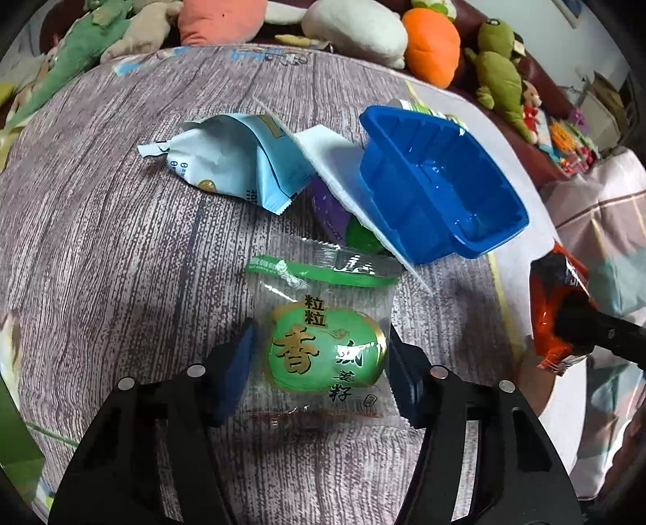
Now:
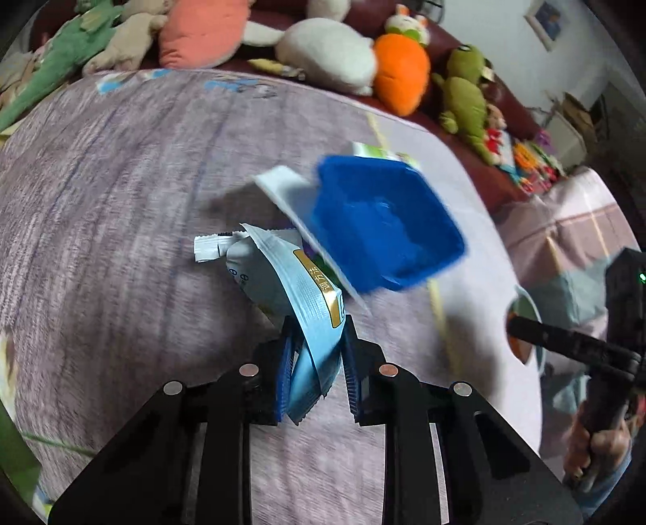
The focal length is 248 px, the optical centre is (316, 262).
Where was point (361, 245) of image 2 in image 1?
[422, 199]
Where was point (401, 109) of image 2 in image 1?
[436, 82]
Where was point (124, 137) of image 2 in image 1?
[144, 110]
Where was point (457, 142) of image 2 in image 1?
[496, 117]
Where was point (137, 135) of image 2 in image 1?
[158, 106]
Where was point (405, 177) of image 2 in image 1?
[457, 137]
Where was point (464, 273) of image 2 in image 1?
[522, 248]
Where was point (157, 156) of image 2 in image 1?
[178, 121]
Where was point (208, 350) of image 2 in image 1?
[231, 331]
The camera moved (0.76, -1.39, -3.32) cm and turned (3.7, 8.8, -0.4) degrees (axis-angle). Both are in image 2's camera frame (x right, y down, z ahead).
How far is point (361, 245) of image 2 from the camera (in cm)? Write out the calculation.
Same point in image 1: (422, 199)
Lens distortion: too large to triangulate
Depth by eye: about 16.1 cm
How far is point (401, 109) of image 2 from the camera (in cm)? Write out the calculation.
Same point in image 1: (436, 82)
Lens distortion: too large to triangulate
Depth by eye: about 70.8 cm
